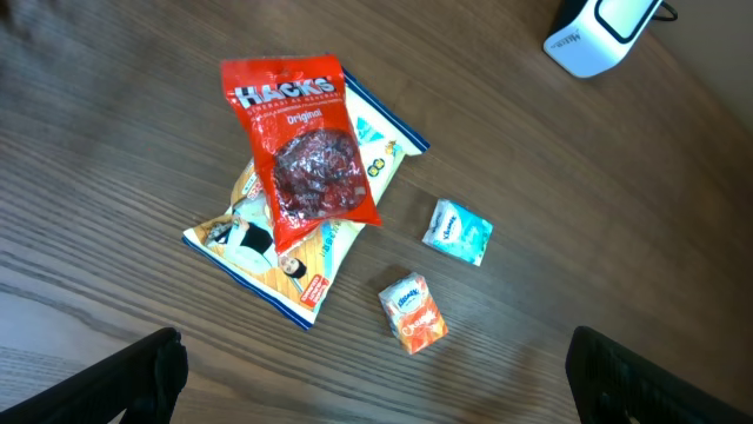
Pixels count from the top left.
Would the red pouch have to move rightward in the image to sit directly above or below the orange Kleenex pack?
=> Yes.
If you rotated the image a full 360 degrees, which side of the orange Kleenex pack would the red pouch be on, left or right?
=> Left.
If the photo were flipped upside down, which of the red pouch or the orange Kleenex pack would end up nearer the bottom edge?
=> The red pouch.
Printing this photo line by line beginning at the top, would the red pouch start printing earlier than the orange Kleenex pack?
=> Yes.
